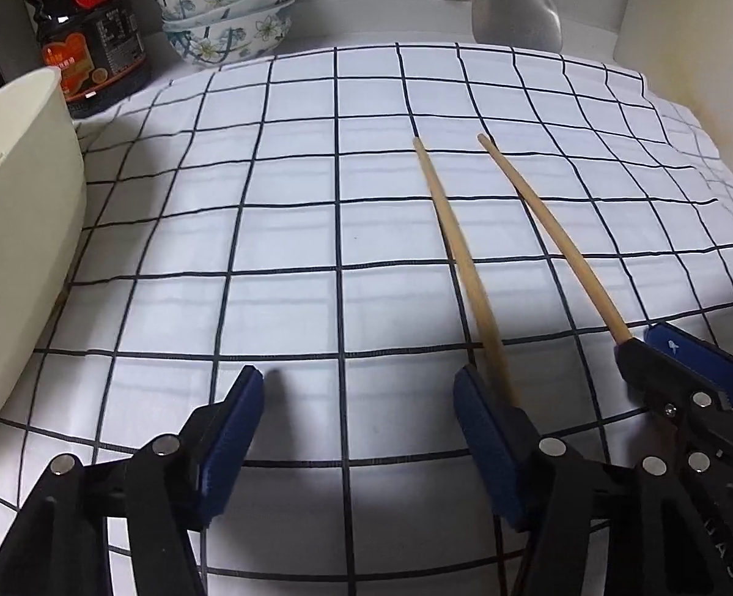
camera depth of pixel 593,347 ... 132 mm
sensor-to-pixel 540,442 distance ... 77 mm
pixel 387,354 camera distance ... 132 mm
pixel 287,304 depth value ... 144 mm
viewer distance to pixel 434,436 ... 116 mm
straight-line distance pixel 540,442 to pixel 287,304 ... 103 mm
